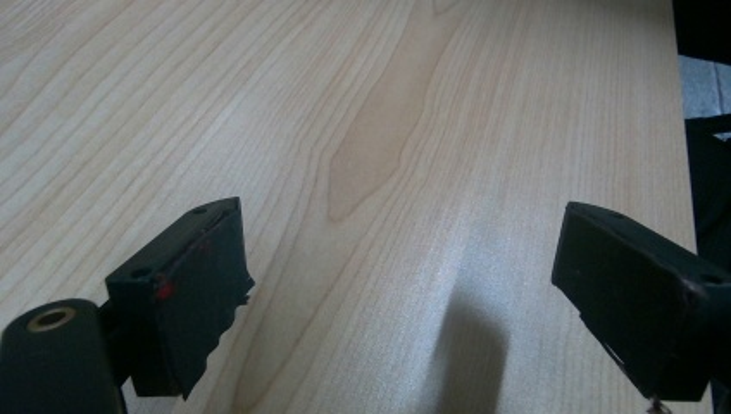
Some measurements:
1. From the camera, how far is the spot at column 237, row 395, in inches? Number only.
3.7
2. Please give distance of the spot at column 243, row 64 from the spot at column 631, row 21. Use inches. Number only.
8.4
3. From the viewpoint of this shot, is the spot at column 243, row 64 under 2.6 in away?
no
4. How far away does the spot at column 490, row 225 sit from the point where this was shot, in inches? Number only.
5.1
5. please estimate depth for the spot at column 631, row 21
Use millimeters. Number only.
211
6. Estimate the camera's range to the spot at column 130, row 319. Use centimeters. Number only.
6.0
